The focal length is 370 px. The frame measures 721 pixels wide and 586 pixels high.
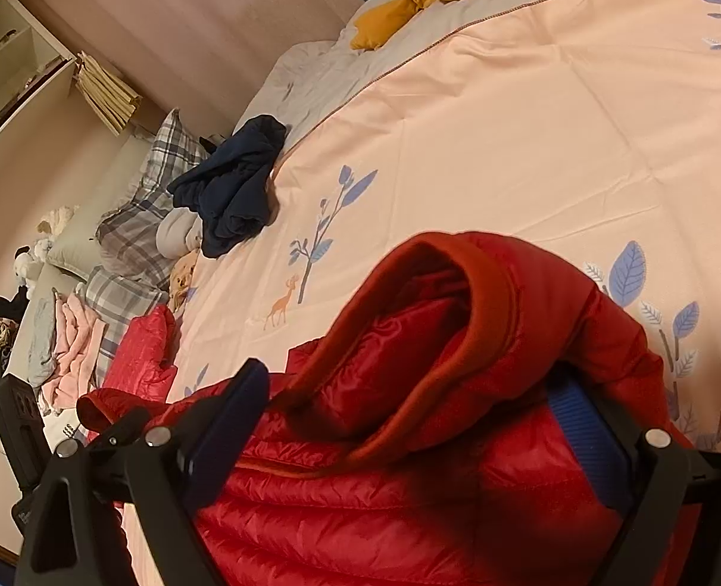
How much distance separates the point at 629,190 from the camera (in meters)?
0.196

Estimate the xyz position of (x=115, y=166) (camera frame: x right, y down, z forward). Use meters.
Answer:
(-1.144, -0.533, 1.329)

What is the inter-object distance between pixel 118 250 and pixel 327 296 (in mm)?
892

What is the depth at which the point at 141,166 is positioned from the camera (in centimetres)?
114.6

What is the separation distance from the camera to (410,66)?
0.424m

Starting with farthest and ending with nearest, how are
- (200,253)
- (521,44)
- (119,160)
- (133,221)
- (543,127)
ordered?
(119,160) > (133,221) > (200,253) > (521,44) > (543,127)

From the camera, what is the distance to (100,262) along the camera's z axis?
3.338ft

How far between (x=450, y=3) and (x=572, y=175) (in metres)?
0.449

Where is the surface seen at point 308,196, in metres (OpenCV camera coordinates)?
(-0.093, -0.165, 0.615)

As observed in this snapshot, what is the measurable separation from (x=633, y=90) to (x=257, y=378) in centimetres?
35.3

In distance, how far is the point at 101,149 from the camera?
133.0 cm

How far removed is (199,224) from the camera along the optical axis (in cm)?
88.1

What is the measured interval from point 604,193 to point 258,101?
1187mm

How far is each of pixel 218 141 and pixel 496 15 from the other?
1.406m

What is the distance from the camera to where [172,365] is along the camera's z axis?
71.8 centimetres

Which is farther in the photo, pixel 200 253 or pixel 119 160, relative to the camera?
pixel 119 160

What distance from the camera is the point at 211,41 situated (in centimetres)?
110.7

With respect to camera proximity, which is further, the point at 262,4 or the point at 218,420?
the point at 262,4

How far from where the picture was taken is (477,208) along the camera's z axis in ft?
0.994

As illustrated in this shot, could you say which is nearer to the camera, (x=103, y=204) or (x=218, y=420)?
(x=218, y=420)

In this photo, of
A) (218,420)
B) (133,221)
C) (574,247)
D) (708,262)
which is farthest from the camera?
(133,221)

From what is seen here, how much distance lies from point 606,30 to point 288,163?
554 millimetres

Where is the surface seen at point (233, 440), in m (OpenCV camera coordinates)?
(-0.035, 0.040, 0.088)
